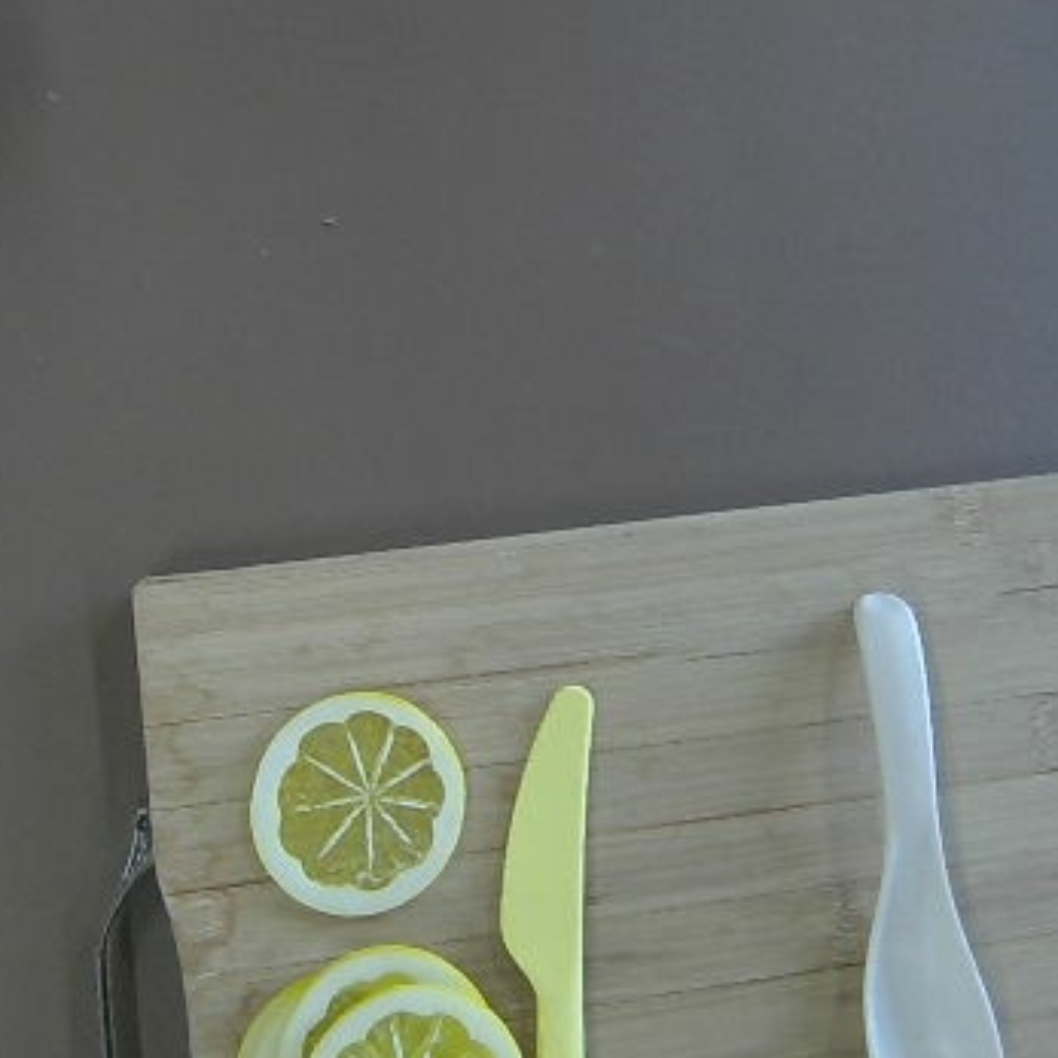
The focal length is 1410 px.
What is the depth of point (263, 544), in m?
0.410
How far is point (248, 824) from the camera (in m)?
0.380
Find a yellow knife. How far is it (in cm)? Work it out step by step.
Pixel: (541, 949)
Edges: (501, 923), (583, 924)
Size in the image = √((583 − 501)² + (924 − 923)²) = 82 px
True size ≈ 2.2 cm
Distance = focal length × true size / size in the image = 1410 × 2.2 / 82 = 37.8 cm
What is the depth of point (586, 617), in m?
0.402
